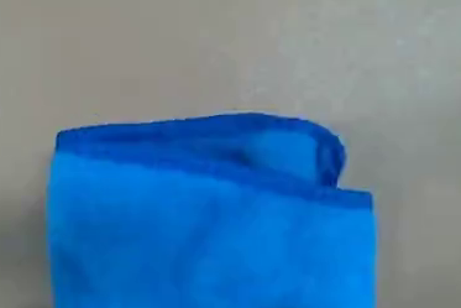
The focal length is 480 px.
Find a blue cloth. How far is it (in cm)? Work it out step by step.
Location: (211, 287)
Endpoints: (52, 291), (373, 297)
Apparent size = √((373 - 52)² + (297 - 291)²) = 321 px
Actual size ≈ 9.8 cm
Depth = focal length · actual size / apparent size = 480 · 9.8 / 321 = 14.7 cm
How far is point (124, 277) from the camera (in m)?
0.14
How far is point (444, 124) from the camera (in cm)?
17.4
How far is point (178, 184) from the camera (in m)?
0.14
